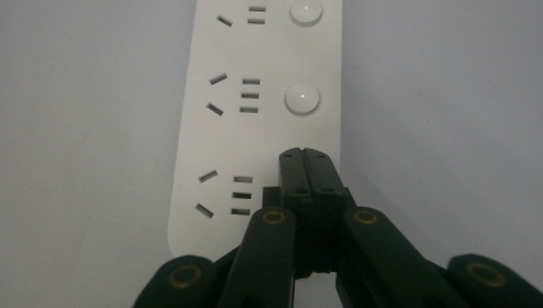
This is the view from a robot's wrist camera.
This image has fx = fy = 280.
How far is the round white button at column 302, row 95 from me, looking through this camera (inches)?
Approx. 4.4 inches
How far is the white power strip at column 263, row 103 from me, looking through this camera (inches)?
Approx. 4.4 inches
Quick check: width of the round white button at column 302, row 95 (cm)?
Approx. 1.3 centimetres
